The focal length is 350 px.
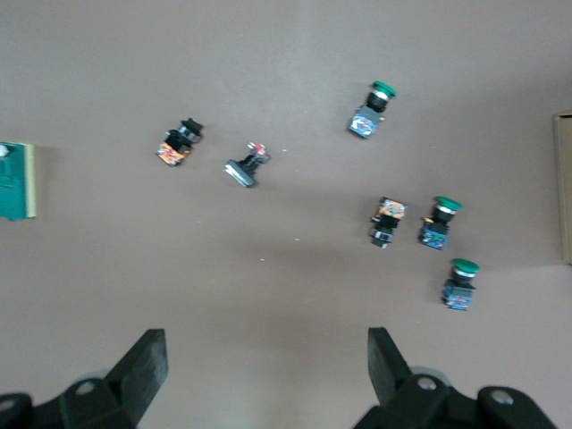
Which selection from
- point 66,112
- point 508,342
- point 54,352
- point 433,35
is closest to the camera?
point 433,35

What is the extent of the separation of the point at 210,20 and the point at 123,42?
0.14 meters

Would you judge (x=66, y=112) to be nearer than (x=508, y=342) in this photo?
Yes

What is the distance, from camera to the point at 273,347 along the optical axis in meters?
0.61

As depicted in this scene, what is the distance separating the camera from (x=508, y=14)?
0.49 metres

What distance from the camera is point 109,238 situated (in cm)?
58.3

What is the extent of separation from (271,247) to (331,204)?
12.2 centimetres

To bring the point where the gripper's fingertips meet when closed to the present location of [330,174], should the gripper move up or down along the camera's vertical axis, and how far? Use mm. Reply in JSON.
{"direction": "up", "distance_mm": 125}

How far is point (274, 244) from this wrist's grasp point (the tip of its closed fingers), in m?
0.41

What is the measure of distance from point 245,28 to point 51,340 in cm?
64.1

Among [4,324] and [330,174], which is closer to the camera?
[330,174]

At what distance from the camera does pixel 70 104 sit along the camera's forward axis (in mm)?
538

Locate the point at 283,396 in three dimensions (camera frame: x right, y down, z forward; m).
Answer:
(-0.009, 0.334, 0.637)

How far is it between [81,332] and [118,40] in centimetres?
50.2

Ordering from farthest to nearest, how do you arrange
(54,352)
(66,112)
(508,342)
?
(54,352) > (508,342) > (66,112)

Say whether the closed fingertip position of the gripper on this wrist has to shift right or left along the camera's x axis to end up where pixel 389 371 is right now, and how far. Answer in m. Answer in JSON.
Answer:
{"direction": "right", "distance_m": 0.045}

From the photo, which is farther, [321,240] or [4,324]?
[4,324]

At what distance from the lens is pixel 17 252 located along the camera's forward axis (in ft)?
1.95

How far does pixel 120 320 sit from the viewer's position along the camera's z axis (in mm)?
616

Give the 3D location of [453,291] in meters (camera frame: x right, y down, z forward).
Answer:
(0.265, 0.122, 0.551)

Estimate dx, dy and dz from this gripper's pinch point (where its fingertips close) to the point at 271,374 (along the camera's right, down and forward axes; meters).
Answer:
(-0.020, 0.229, 0.464)

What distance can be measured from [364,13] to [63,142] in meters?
0.51

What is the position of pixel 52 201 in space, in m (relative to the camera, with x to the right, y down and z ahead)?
(-0.395, -0.024, 0.573)

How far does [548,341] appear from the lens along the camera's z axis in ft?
1.95

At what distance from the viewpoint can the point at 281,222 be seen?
0.57 m

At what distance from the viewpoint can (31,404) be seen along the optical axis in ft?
0.33

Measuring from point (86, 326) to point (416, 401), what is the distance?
2.222 feet
